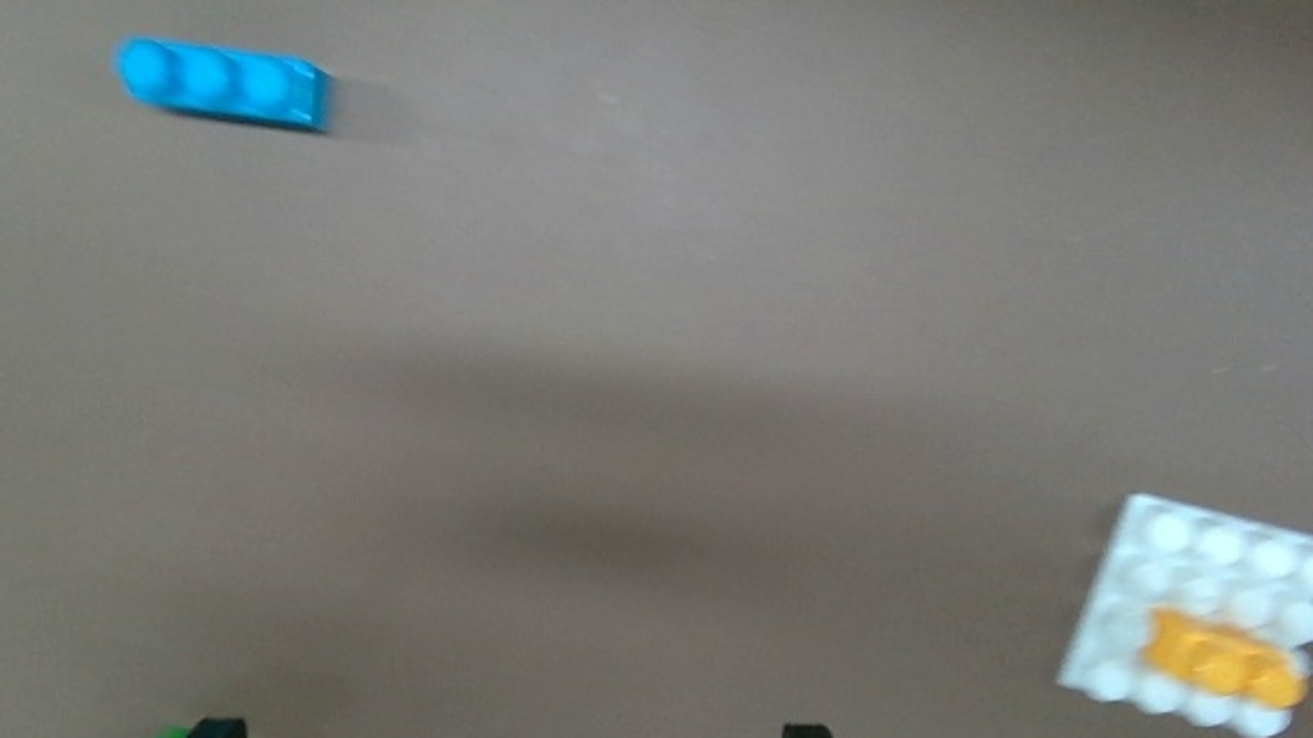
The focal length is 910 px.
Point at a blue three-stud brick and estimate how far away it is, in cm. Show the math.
Location: (219, 82)
Endpoints: (118, 68), (327, 97)
Size in pixels = sqrt((327 - 118)^2 + (97 - 68)^2) = 211 px
Real size: about 10.4 cm
Depth = focal length * real size / size in pixels = 910 * 10.4 / 211 = 44.9 cm
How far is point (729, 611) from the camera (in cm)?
55.5
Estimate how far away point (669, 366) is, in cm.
52.9
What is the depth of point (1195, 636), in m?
0.523
